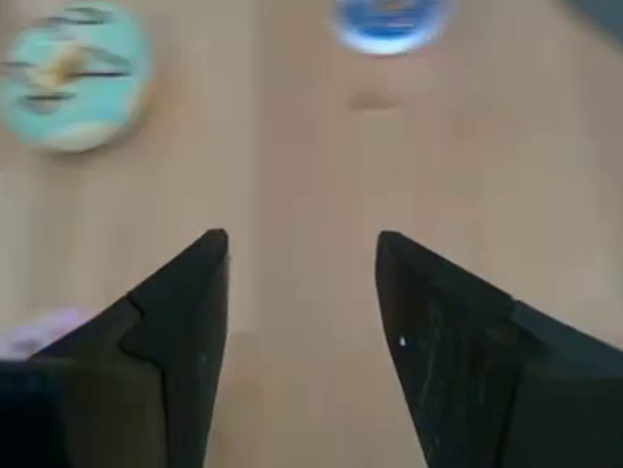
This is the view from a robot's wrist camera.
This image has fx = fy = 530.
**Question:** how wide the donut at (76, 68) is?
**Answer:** 7.5 cm

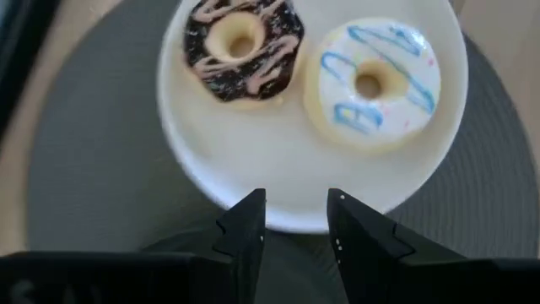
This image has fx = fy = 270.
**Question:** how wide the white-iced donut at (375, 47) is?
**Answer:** 7.8 cm

